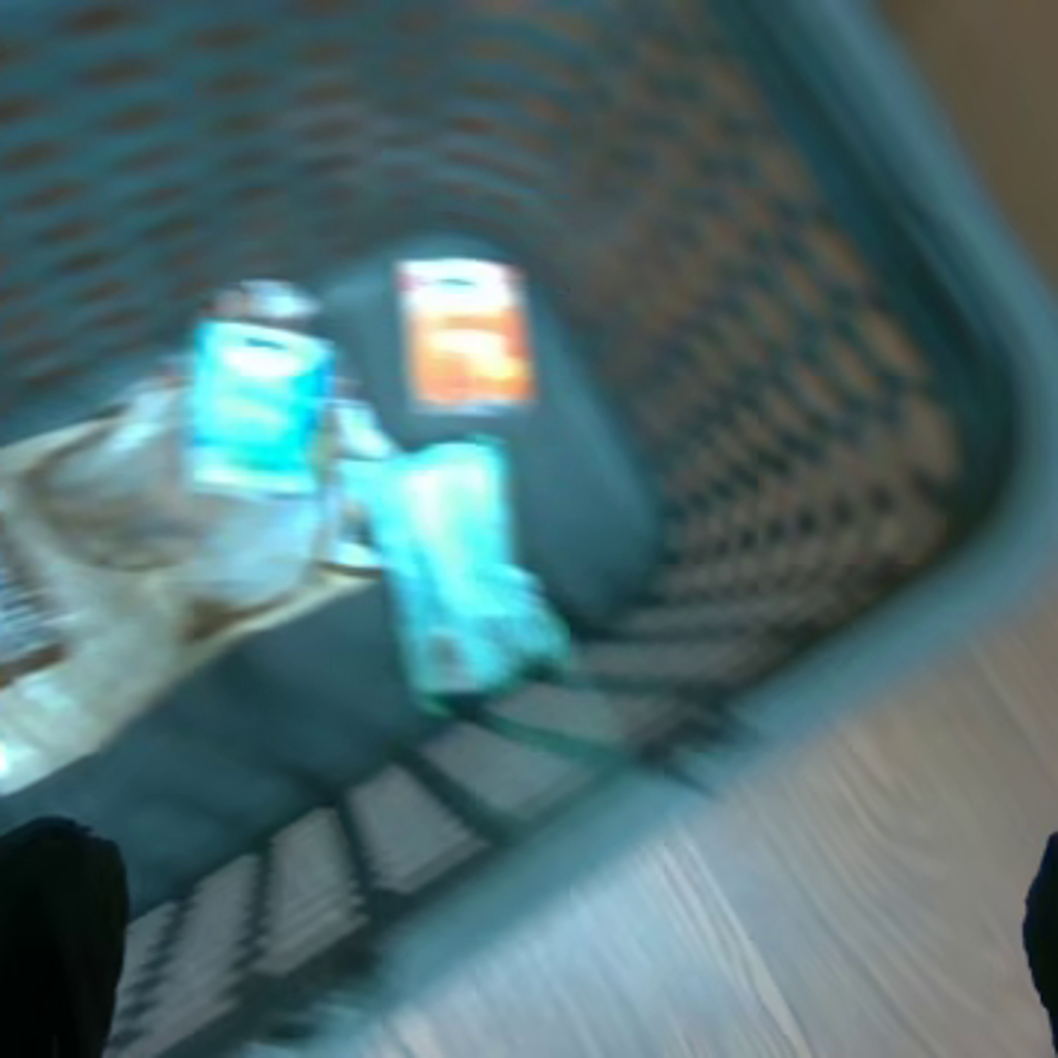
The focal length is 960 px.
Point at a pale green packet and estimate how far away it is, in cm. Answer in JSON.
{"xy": [483, 630], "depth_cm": 45.5}
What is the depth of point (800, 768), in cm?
53.8
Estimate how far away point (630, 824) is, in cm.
22.7
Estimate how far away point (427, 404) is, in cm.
47.6
